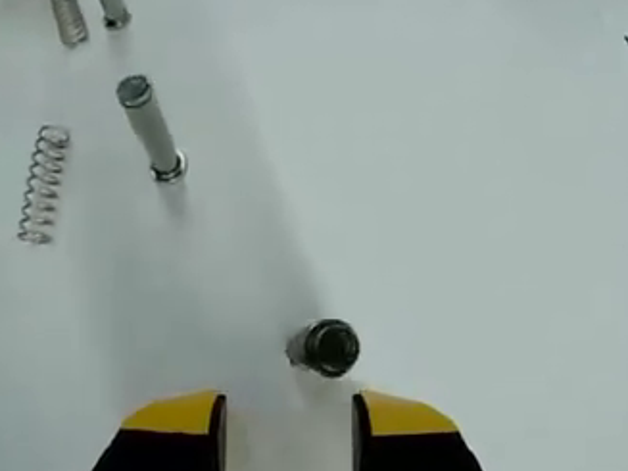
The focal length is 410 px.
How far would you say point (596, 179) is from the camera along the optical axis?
0.204 m

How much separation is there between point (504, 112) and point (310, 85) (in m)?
0.110

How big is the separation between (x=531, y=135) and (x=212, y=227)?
0.585 ft

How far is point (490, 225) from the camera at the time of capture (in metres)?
0.181

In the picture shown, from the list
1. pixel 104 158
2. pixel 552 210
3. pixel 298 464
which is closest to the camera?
pixel 298 464

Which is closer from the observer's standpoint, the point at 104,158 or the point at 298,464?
the point at 298,464

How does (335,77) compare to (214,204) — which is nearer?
(214,204)

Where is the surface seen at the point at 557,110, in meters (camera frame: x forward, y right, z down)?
(0.214, 0.155, -0.076)

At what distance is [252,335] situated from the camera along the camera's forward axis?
0.498 feet

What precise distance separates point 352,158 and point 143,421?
0.449ft

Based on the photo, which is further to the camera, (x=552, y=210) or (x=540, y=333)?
(x=552, y=210)

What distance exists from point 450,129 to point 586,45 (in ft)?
0.617

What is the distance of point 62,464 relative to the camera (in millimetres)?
123

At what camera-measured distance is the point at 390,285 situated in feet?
0.544

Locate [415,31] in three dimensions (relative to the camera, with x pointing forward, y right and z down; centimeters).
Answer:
(21.2, 6.2, -11.8)

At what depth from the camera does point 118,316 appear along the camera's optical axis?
0.477 feet

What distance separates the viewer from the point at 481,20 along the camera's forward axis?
227 mm

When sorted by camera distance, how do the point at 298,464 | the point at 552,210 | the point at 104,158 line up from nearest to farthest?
1. the point at 298,464
2. the point at 104,158
3. the point at 552,210

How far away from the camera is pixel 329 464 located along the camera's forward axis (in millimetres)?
141

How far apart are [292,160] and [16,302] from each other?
5.43 inches

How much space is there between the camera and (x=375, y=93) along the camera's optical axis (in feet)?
0.633

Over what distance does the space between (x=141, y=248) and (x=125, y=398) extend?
61mm

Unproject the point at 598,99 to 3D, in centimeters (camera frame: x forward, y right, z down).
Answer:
(22.8, 20.7, -9.4)
